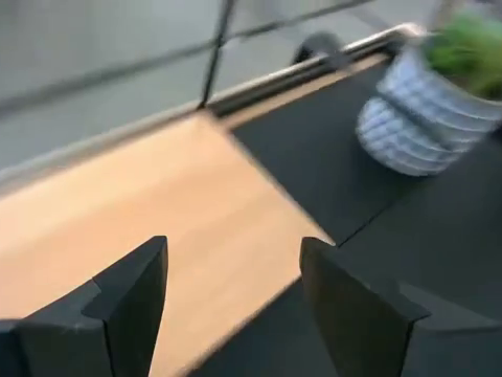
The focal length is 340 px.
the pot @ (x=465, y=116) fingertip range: 0.37 m
